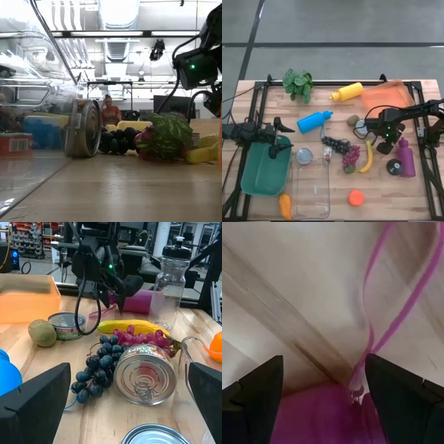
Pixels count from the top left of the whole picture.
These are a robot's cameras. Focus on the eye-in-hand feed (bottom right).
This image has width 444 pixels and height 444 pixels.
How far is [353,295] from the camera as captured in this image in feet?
0.344

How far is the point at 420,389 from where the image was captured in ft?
0.237

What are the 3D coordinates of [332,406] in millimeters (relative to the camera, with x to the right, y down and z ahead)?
(0, 46, 126)

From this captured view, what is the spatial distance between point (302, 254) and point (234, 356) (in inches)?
3.80

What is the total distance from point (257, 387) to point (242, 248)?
0.063m

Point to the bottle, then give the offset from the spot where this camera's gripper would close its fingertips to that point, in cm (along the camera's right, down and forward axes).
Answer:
(317, 413), offset (-0.8, 3.2, 1.5)

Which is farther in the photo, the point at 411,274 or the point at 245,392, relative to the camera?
the point at 411,274

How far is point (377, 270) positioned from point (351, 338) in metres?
0.046

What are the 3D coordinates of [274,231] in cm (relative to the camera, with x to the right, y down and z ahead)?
(-2.5, -4.3, 8.3)

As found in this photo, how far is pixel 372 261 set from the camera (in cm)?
9.2

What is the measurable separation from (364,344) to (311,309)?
4.1 centimetres

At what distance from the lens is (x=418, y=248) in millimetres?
88

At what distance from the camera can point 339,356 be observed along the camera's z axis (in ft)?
0.456

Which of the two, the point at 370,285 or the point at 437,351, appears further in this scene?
the point at 437,351

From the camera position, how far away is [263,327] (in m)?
0.122

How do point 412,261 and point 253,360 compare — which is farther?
point 253,360

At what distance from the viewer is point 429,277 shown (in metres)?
0.097

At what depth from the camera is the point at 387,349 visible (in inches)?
5.21
